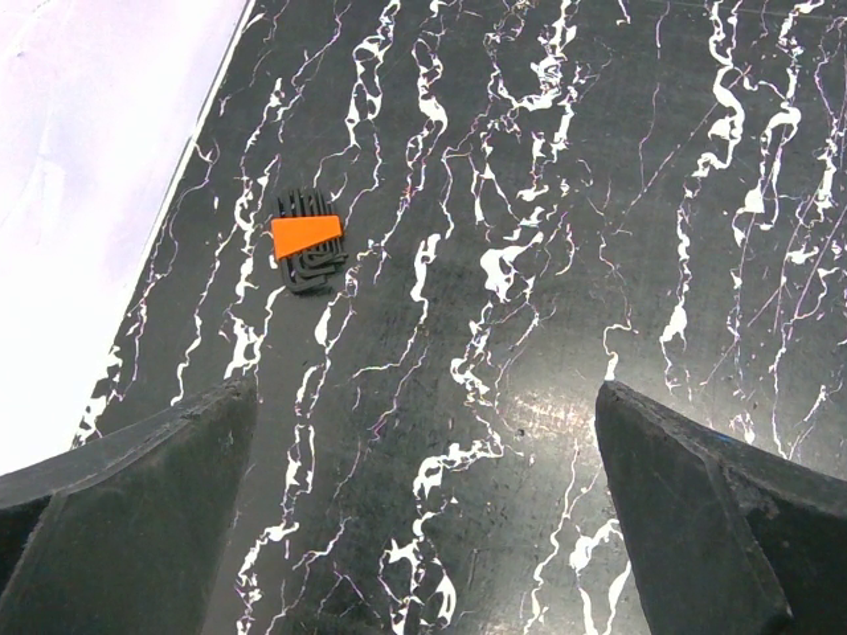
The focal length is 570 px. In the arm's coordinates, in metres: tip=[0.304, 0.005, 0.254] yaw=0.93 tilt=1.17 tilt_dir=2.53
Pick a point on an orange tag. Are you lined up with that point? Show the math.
Orange tag: pixel (307, 244)
Going straight down, the gripper lands at: (452, 452)
Error right in the image ≈ -0.102 m
Error up in the image ≈ 0.146 m
Image right, in the arm's axes = (cos(yaw), sin(yaw)) = (cos(0.93), sin(0.93)) = (0.598, 0.802)
Image up, in the arm's axes = (-sin(yaw), cos(yaw)) = (-0.802, 0.598)
Move = error right · image right + error up · image up = -0.102 · (0.598, 0.802) + 0.146 · (-0.802, 0.598) = (-0.178, 0.006) m
Target = tip + move = (0.304, 0.005) + (-0.178, 0.006) = (0.126, 0.011) m
Length of the move = √((-0.178)² + 0.006²) = 0.178 m
Lined up (within 0.02 m)? 0.178 ≥ 0.02, so no
